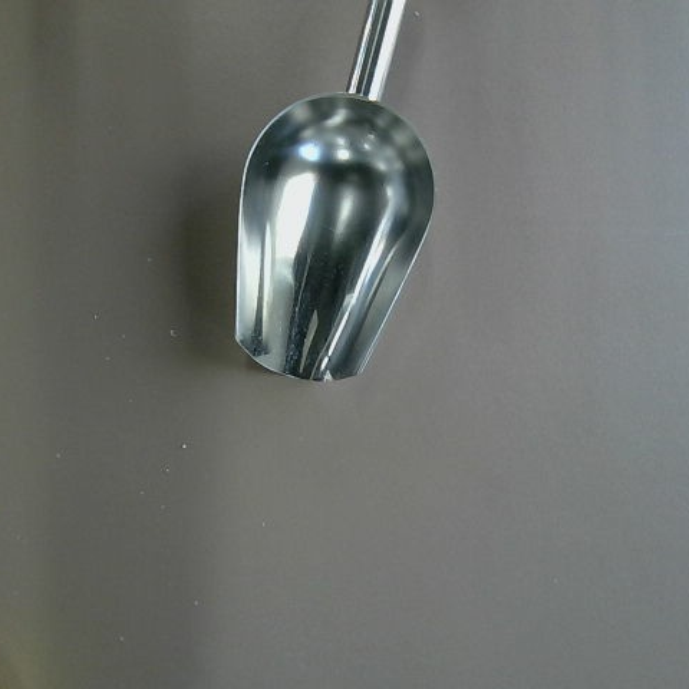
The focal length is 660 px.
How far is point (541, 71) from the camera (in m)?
0.37
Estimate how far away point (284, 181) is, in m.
0.34
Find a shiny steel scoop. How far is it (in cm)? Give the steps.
Position in the image: (336, 207)
Edges: (243, 186), (432, 192)
Apparent size = sqrt((432 - 243)^2 + (192 - 186)^2) = 189 px
True size: about 9.4 cm
Distance from the camera = focal length * true size / apparent size = 660 * 9.4 / 189 = 32.8 cm
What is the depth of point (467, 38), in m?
0.37
